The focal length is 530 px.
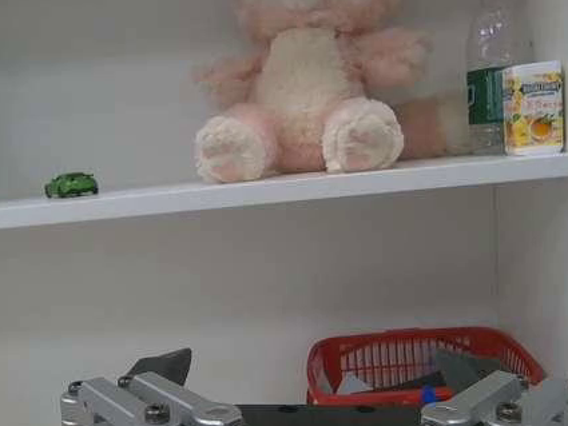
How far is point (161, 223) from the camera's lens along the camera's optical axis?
0.705 metres

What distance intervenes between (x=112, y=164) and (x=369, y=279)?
37.2cm

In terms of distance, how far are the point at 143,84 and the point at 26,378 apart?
453 mm

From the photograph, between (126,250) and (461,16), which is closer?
(461,16)

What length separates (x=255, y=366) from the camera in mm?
721

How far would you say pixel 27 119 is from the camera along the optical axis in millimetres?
701

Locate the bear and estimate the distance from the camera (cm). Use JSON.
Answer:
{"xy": [313, 59], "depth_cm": 54.2}

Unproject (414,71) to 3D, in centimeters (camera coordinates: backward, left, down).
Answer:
(-53.6, -13.2, -14.3)

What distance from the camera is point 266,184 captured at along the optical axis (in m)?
0.452

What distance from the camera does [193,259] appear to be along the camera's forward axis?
2.325 ft

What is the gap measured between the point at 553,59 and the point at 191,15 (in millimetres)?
420

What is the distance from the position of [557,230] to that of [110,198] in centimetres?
41.3

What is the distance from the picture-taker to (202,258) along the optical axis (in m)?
0.708

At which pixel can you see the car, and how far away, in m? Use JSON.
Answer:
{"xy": [70, 184], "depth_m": 0.534}

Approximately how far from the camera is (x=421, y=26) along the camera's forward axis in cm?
64.8

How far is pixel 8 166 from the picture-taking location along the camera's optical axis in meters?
0.710

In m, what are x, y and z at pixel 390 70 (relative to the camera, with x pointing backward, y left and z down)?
(-0.533, -0.107, -0.143)

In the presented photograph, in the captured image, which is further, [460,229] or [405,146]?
[460,229]

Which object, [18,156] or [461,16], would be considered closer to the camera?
[461,16]
